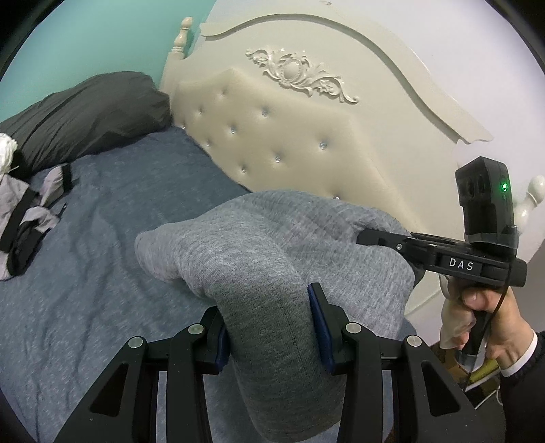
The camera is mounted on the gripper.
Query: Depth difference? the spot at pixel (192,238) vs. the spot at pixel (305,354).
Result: 0.024 meters
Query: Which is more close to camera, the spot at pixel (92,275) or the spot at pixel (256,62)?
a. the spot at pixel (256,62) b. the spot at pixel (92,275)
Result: b. the spot at pixel (92,275)
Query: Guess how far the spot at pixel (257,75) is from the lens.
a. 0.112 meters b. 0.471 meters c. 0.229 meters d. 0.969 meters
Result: b. 0.471 meters
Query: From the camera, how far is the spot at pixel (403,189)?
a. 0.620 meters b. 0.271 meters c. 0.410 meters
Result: c. 0.410 meters
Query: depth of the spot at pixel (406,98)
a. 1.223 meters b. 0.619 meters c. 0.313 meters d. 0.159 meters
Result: c. 0.313 meters
